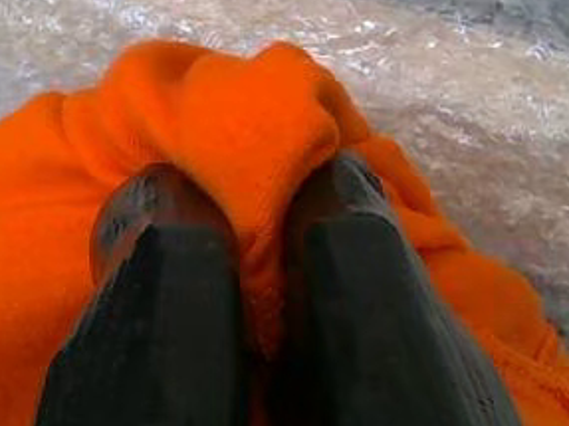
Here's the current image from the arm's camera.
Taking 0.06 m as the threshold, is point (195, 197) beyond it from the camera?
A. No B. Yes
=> B
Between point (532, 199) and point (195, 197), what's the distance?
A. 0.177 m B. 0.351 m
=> A
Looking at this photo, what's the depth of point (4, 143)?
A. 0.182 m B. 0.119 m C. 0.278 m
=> B
